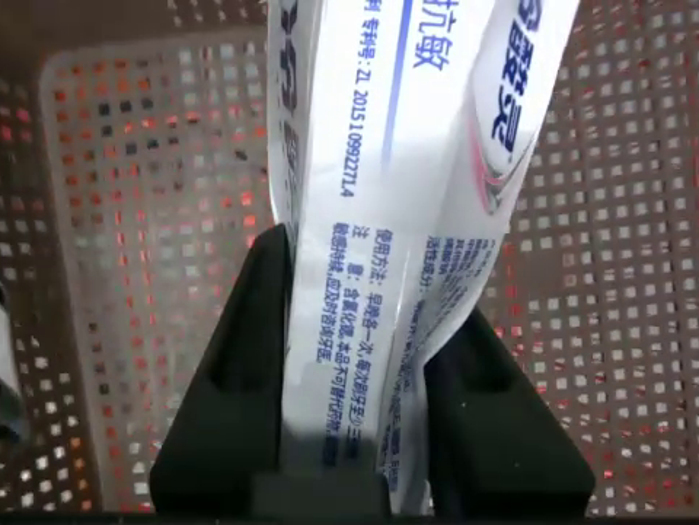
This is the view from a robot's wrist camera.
Find the distance between the spot at 677,467 and the camera. Report lengths in cm. Round it. Answer in JSON.
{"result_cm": 28}

Now find how far the spot at 162,153 is from the spot at 554,164. Report lengths in cm. Round it. Answer in JSON.
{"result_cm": 20}

Let me know the depth of the spot at 680,105. Report lengths in cm. Round it. Answer in JSON.
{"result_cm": 26}

What's the range from the camera to the spot at 613,234? Report lengths in cm. Round it. Answer in JSON.
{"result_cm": 26}

I'd like the distance from the camera to the spot at 162,153. Report lengths in cm. Round it. Answer in JSON.
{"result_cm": 24}

